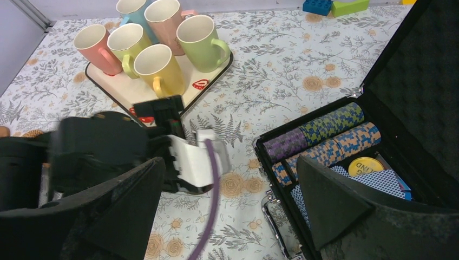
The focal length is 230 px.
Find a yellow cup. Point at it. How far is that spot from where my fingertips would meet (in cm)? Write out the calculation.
Where the fingertips would meet: at (230, 161), depth ≈ 14.9 cm
Yellow cup: at (155, 57), depth ≈ 47.9 cm
Ahead = object depth − fingertip depth = 47.9 − 14.9 = 33.0 cm
Right of the fingertips ≈ -15.6 cm
Down from the fingertips ≈ -17.4 cm
Straight-line distance = √(ahead² + right² + down²) = √(33.0² + (-15.6)² + (-17.4)²) = 40.4 cm
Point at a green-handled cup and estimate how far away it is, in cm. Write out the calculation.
Position in the image: (201, 44)
Edge pixels: (185, 53), (217, 34)
Apparent span = √((217 − 185)² + (53 − 34)²) = 37 px
Physical span ≈ 7.7 cm
Distance from the camera = focal length × physical span ÷ apparent span = 230 × 7.7 ÷ 37 = 47.9 cm
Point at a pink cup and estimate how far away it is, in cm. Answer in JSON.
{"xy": [90, 40], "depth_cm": 55.1}
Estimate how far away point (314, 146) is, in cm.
38.3
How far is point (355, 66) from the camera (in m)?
0.483
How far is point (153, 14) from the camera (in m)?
0.524
